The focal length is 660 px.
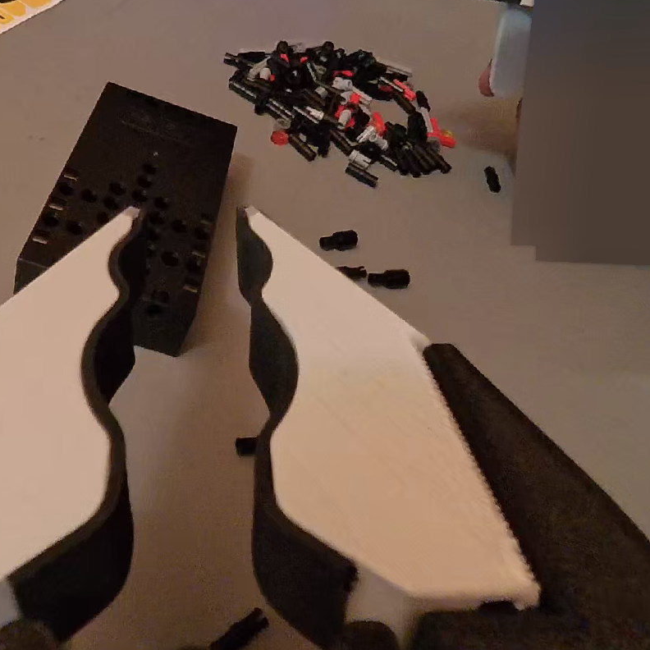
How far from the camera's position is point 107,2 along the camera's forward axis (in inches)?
12.99

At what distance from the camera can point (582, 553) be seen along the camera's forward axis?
76 millimetres

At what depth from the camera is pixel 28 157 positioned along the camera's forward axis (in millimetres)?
241

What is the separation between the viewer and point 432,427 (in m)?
0.087

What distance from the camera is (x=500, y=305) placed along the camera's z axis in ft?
1.003

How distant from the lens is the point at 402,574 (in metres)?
0.070

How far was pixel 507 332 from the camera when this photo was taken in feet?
0.973
